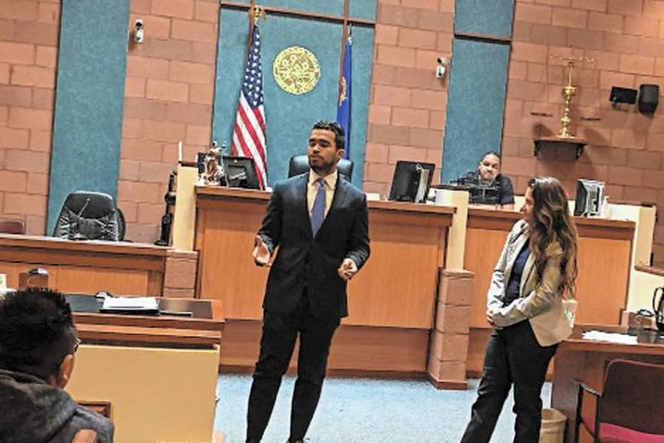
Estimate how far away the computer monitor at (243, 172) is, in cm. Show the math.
Edges: (222, 156), (260, 188)
Real span ≈ 32.5 cm
Span in pixels = √((260 - 222)² + (188 - 156)²) = 50 px
Focal length ≈ 1050 px
Depth = focal length · real span / span in pixels = 1050 · 32.5 / 50 = 682.5 cm
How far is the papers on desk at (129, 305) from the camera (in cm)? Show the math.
Edges: (100, 305), (159, 305)
Real span ≈ 20.8 cm
Span in pixels = 159 - 100 = 59 px
Depth = focal length · real span / span in pixels = 1050 · 20.8 / 59 = 370.2 cm
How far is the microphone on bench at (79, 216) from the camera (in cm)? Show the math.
Edges: (85, 198), (83, 239)
Real span ≈ 28.1 cm
Span in pixels = √((85 - 83)² + (239 - 198)²) = 41 px
Depth = focal length · real span / span in pixels = 1050 · 28.1 / 41 = 719.6 cm
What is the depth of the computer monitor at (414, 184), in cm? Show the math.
Edges: (391, 182), (432, 182)
Real span ≈ 26.8 cm
Span in pixels = 432 - 391 = 41 px
Depth = focal length · real span / span in pixels = 1050 · 26.8 / 41 = 686.3 cm
